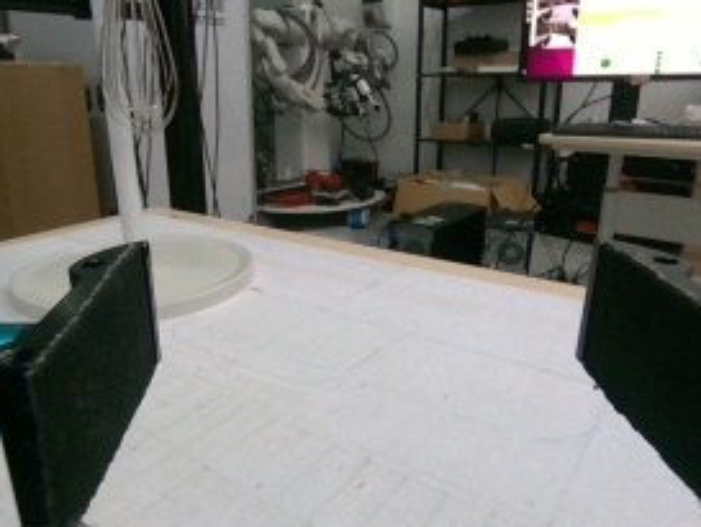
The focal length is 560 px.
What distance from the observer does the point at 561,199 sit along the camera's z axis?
279.3 centimetres

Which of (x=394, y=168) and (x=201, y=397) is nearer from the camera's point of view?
(x=201, y=397)

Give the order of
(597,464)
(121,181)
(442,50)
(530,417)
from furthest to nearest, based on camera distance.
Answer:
(442,50) > (121,181) > (530,417) > (597,464)

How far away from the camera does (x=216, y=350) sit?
0.36 m

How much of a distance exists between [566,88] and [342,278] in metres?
3.06

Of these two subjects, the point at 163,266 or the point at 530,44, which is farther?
the point at 530,44

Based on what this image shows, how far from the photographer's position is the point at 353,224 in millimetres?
3270

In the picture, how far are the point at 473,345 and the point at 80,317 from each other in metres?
0.32

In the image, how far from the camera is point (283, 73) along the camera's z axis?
302.0 cm

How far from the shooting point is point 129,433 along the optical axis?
274 millimetres

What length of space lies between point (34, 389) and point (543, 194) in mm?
3093

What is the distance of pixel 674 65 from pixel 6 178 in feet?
6.82

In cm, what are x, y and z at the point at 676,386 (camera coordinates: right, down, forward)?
(4.5, 1.7, 8.0)

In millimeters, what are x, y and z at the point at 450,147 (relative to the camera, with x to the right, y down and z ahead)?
(627, -732, 3568)

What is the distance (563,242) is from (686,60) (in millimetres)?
1265

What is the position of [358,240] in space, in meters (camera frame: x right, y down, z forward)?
(0.036, -0.124, 2.992)

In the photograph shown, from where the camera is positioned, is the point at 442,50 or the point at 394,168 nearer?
the point at 442,50

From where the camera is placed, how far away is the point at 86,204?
6.617ft

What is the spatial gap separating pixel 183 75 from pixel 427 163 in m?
2.41

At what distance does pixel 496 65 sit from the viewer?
3.15 meters

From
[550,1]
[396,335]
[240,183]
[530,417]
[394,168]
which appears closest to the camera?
[530,417]

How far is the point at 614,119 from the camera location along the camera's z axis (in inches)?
70.84

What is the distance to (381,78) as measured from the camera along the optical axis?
3486 millimetres
